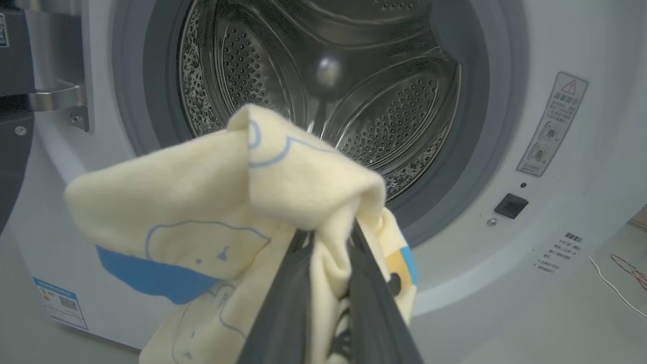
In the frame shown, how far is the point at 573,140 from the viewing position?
0.21 m

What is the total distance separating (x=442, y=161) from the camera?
0.842 feet

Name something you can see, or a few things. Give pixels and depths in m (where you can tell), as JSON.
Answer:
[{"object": "grey gasket", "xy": [485, 124], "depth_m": 0.209}, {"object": "pale yellow garment", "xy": [197, 204]}, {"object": "perforated steel drum", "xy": [393, 96]}]

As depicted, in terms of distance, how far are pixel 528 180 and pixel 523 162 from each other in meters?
0.02

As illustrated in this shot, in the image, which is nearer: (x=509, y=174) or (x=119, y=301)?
(x=509, y=174)

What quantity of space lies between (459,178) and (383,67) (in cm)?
35.6

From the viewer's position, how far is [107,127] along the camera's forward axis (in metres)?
0.24

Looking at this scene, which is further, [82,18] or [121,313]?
[121,313]

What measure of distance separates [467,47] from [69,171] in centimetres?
37.9

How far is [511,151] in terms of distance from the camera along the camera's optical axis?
222 millimetres

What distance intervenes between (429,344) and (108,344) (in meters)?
0.51

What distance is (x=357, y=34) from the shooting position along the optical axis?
0.48 metres

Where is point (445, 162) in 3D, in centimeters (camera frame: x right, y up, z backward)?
(11.7, 1.8, -25.3)

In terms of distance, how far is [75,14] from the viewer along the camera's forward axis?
190 millimetres

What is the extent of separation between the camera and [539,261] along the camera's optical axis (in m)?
0.25

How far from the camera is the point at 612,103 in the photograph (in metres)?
0.18

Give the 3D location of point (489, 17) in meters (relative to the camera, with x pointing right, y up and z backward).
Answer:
(0.112, 0.112, -0.172)
